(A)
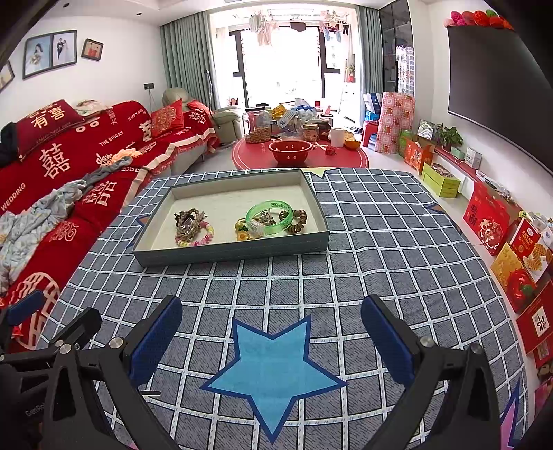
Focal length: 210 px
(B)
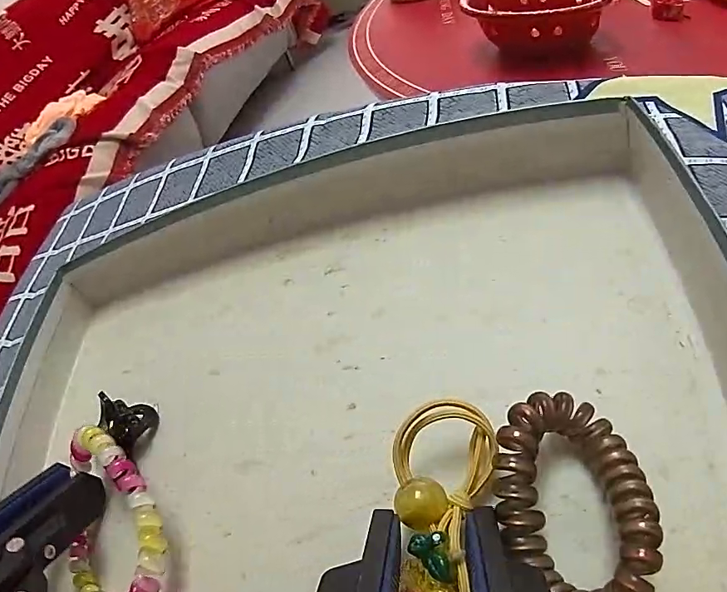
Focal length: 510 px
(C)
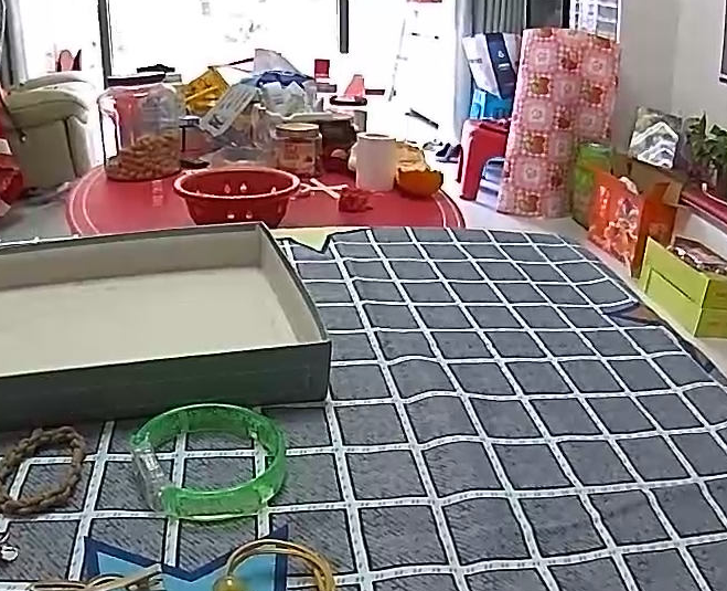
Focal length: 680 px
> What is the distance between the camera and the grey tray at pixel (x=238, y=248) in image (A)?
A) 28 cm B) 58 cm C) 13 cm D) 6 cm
A)
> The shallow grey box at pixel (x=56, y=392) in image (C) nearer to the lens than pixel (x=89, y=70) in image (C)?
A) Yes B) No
A)
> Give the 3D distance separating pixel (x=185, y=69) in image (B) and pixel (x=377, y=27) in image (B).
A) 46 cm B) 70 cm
B)
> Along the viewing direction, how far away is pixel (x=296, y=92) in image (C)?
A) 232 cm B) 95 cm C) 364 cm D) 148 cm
D)
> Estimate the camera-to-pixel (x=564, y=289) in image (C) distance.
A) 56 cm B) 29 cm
A)
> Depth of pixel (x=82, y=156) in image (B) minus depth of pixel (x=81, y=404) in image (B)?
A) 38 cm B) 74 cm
B)
